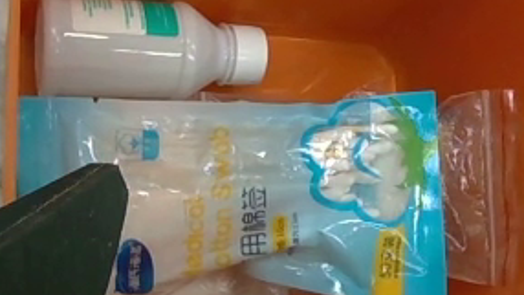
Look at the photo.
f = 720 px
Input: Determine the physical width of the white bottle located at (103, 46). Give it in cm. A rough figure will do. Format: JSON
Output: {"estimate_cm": 4}
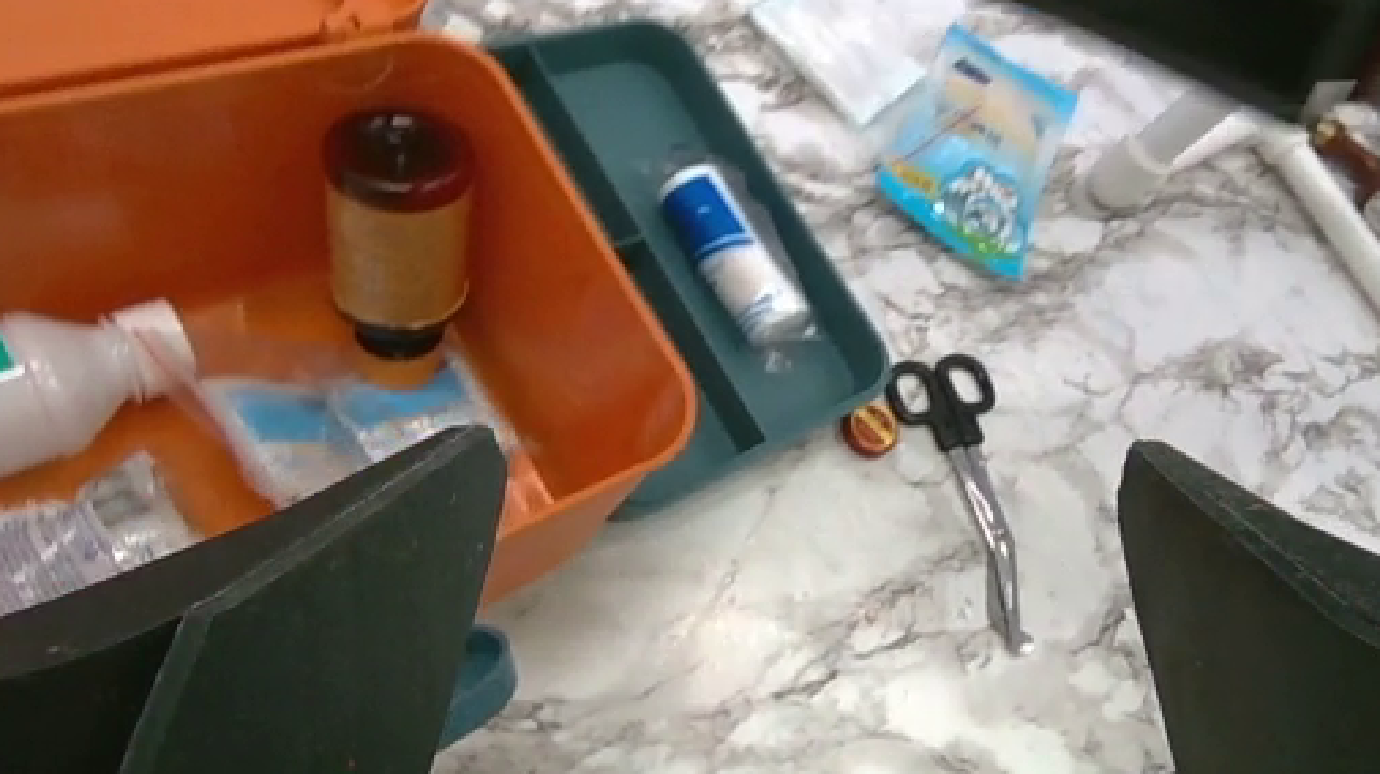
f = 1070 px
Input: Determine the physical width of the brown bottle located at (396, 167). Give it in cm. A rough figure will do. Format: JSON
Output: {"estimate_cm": 4}
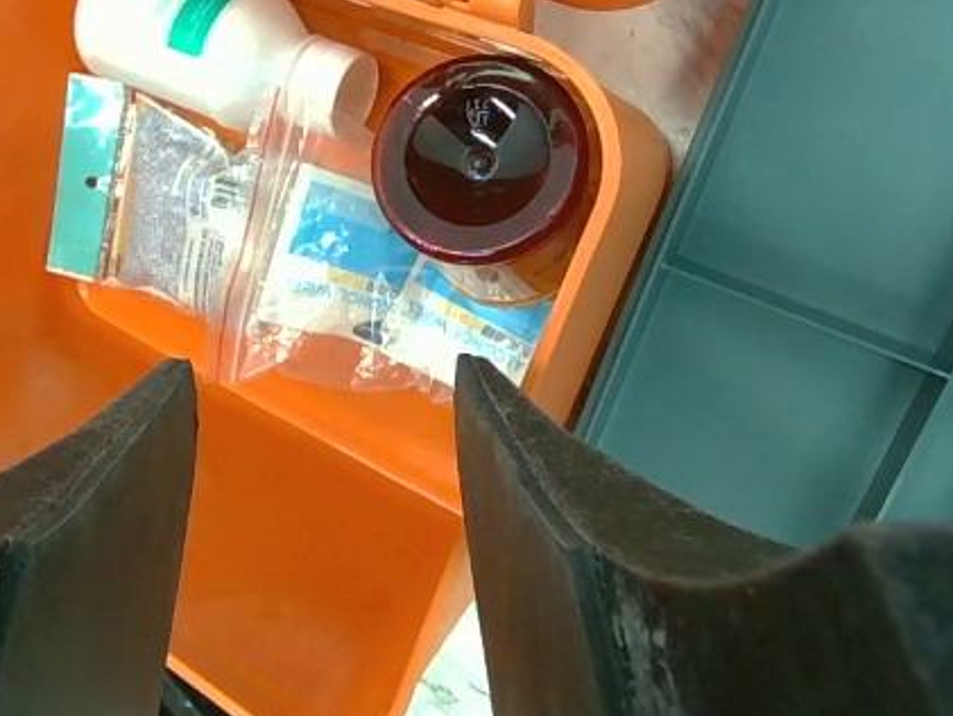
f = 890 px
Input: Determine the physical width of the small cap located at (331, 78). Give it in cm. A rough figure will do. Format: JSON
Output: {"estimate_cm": 3}
